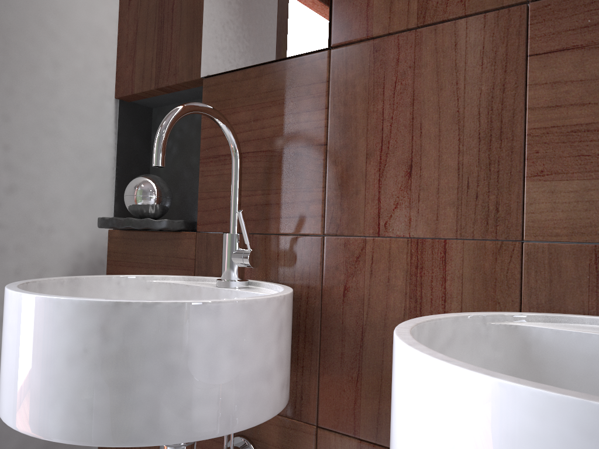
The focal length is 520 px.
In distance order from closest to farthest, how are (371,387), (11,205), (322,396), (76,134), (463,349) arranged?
(463,349)
(371,387)
(322,396)
(11,205)
(76,134)

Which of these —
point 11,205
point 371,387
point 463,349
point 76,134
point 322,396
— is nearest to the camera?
point 463,349

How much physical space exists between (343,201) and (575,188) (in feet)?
1.11

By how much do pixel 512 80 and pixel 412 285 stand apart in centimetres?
32

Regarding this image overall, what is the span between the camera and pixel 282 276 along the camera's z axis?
920 mm

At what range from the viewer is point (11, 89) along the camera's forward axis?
1071 millimetres

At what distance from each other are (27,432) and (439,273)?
567mm

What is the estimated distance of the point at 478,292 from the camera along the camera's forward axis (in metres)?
0.71

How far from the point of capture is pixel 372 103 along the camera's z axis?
82 centimetres

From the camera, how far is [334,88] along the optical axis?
871 mm

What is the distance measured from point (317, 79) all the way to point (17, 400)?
650 millimetres

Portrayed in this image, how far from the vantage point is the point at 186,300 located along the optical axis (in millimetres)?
616

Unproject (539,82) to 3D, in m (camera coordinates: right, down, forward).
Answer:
(0.31, -0.19, 0.68)

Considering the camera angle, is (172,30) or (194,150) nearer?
(172,30)

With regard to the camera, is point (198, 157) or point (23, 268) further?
point (198, 157)

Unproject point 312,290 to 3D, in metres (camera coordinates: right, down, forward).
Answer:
(0.02, 0.11, 0.88)

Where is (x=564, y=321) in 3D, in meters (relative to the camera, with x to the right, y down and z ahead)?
(0.31, 0.11, 0.61)

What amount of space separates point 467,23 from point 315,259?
1.41 ft

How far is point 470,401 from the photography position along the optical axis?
0.32 metres

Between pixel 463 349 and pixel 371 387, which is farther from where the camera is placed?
pixel 371 387

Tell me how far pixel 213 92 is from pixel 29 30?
0.43 metres

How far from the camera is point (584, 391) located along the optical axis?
557 millimetres

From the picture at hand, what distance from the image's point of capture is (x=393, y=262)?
2.59 ft
